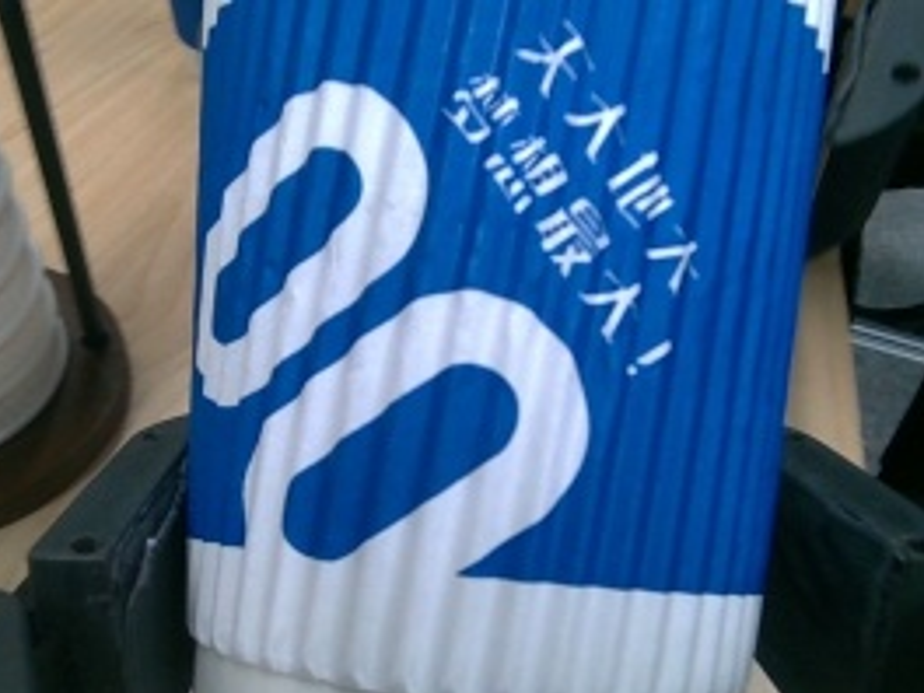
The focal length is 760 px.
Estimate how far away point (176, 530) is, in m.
0.08
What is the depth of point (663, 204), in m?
0.06
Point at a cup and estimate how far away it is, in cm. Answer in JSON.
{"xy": [481, 383], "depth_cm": 5.9}
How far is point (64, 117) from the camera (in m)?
0.34
